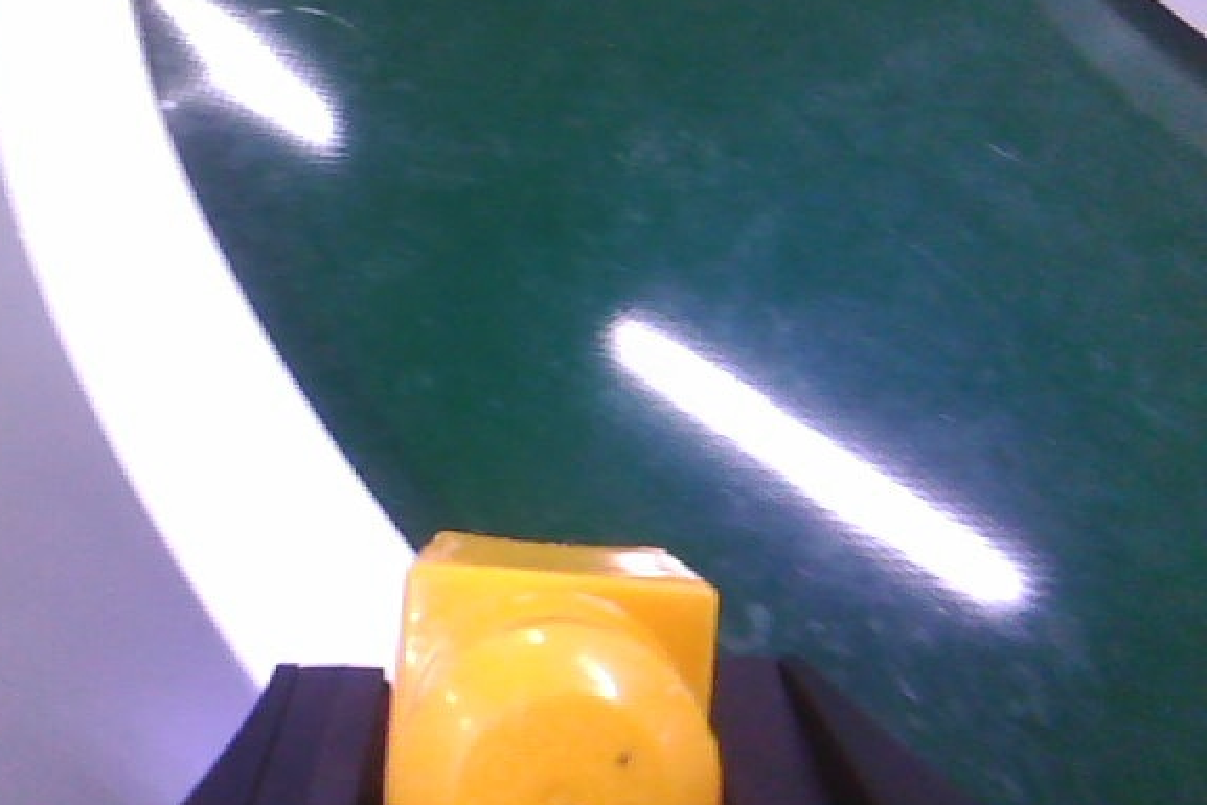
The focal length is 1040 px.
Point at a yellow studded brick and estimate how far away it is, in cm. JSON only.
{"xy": [557, 778], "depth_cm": 8.8}
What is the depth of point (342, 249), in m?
0.424
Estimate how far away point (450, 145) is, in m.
0.459
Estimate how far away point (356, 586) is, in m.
0.342
